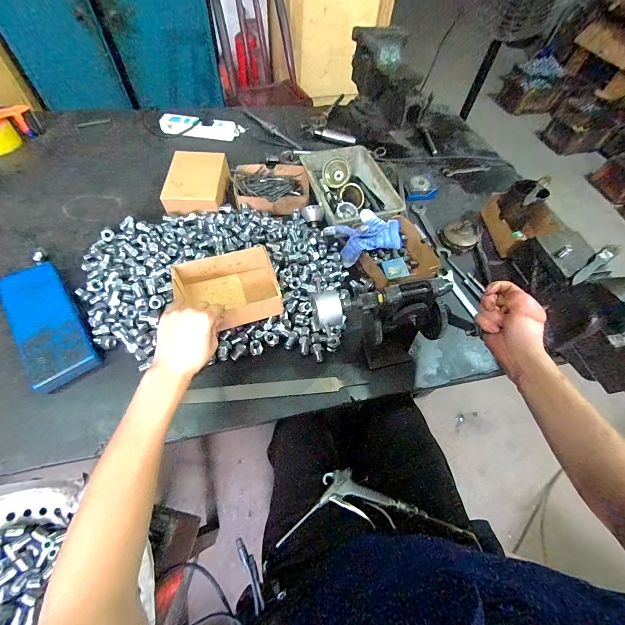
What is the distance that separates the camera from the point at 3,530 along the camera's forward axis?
39.6 cm

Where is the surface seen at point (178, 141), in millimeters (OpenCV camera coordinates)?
(-369, -472, 816)

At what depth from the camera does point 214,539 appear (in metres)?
0.834

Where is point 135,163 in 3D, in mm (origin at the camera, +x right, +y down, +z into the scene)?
(-451, -379, 754)

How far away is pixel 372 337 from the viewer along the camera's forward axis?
521mm

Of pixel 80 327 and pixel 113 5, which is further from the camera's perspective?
pixel 113 5

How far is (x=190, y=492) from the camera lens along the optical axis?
88.0 cm

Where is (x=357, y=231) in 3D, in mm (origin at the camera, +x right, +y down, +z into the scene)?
(91, -162, 594)

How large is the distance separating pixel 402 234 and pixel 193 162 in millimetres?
509

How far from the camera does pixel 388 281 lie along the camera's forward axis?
566 mm

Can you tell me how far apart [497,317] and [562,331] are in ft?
0.843

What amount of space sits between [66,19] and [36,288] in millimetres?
1925

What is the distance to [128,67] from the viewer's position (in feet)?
5.473

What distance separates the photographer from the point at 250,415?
18.68 inches

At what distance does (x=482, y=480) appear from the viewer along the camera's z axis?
1.000 metres

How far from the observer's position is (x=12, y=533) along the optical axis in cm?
39.3

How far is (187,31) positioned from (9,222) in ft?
5.598

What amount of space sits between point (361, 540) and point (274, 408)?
251 millimetres

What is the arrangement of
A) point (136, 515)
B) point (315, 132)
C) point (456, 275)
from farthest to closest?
point (315, 132) > point (456, 275) > point (136, 515)

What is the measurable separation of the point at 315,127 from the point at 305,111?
0.108 m

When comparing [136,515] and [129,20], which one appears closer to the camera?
[136,515]

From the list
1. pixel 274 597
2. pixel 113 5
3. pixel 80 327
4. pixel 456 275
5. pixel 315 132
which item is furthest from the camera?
pixel 113 5

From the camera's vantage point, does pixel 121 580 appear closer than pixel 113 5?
Yes
